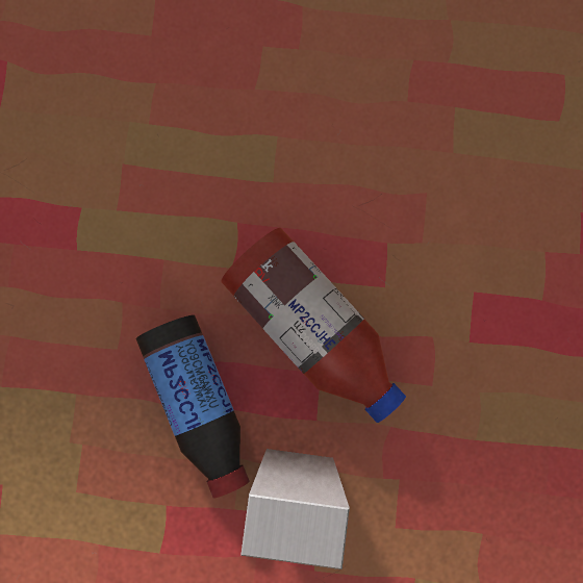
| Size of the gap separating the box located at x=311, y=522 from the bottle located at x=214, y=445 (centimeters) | 0.9 |
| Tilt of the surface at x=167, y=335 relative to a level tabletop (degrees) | 6 |
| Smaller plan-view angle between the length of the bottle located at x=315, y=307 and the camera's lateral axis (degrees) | 48 |
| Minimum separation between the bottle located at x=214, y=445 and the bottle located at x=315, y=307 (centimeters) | 3.3 |
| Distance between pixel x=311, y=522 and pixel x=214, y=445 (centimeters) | 15.6 |
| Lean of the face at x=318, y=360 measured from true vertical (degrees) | 57 |
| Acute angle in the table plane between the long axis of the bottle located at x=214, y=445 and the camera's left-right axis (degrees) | 67 |
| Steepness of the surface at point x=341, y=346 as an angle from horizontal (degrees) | 5 |
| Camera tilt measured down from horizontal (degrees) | 84 |
